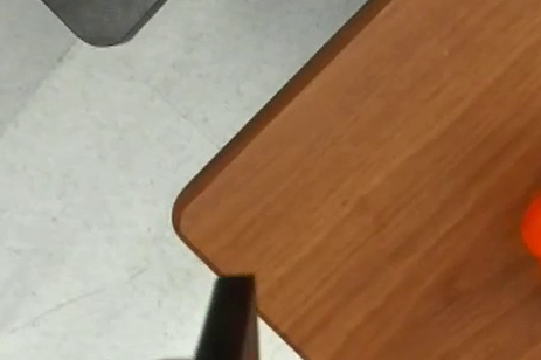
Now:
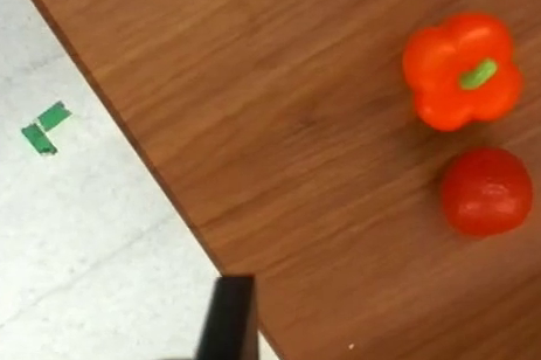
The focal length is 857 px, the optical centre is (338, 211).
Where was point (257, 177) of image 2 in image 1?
[414, 359]
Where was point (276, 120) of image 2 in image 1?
[419, 304]
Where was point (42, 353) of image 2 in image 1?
out of view
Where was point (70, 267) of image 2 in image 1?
out of view
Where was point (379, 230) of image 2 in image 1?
out of view
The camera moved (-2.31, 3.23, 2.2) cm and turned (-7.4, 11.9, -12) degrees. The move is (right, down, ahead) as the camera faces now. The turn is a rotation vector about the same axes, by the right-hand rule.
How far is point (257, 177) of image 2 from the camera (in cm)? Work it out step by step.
Match in image 1: (414, 359)
Lens distortion: small
Corrected for the turn = (414, 359) rotated by (7.4, -11.9, 12) degrees = (216, 242)
Disparity in y = 242 − 177 = 65 px
Pixels from centre = 242 − 211 = 31 px
Depth = (focal length × move down − pixels from centre × move ahead) / disparity = (857 × 3.23 − 31 × 2.2) / 65 = (2768.11 − 68.2) / 65 = 2699.91 / 65 = 41.5 cm
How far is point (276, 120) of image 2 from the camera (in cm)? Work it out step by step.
Match in image 1: (419, 304)
Lens distortion: small
Corrected for the turn = (419, 304) rotated by (7.4, -11.9, 12) degrees = (232, 190)
Disparity in y = 190 − 120 = 70 px
Pixels from centre = 190 − 211 = -21 px
Depth = (focal length × move down − pixels from centre × move ahead) / disparity = (857 × 3.23 − (-21) × 2.2) / 70 = (2768.11 − (-46.2)) / 70 = 2814.31 / 70 = 40.2 cm
